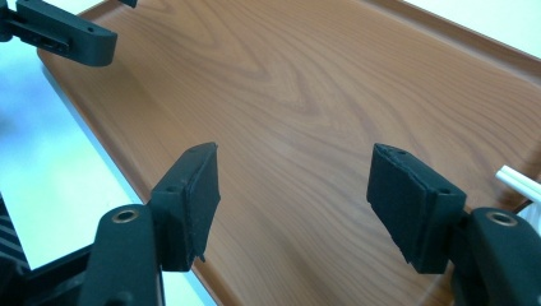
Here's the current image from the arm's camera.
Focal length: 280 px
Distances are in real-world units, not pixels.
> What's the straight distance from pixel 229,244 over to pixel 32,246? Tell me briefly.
Just about 12.5 cm.
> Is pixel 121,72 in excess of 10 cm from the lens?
yes
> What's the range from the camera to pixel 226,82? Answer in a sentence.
It's roughly 22.5 cm from the lens.
